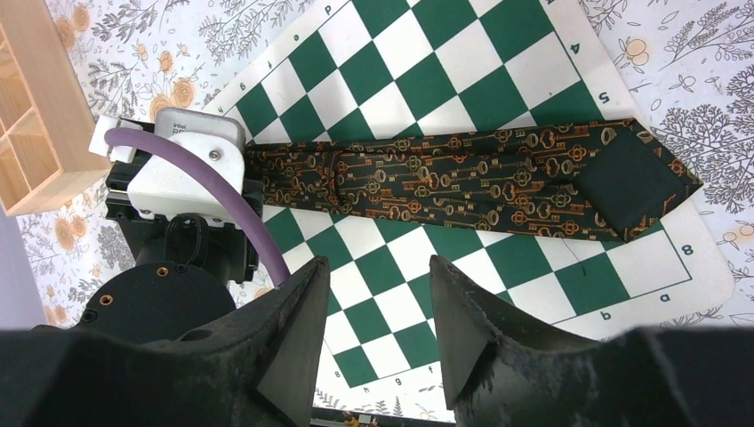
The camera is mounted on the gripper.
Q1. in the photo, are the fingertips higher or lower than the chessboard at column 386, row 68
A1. lower

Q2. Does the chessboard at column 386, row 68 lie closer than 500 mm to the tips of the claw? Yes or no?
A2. yes

